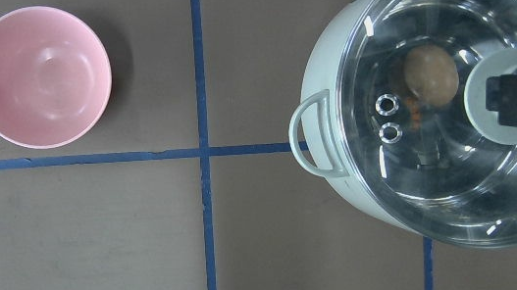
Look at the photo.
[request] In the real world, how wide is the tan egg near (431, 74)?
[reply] 5.8 cm or so.
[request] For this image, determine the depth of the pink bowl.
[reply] I'd estimate 47.6 cm.
